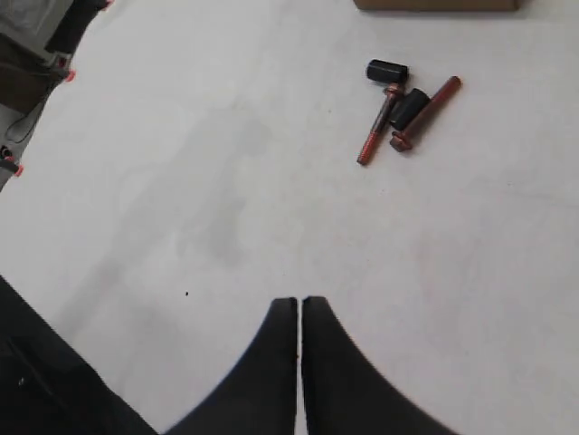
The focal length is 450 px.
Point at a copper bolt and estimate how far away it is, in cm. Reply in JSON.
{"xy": [401, 142], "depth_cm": 35.5}
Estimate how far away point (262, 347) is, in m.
0.091
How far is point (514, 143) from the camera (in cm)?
32.4
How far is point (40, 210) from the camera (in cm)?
62.2
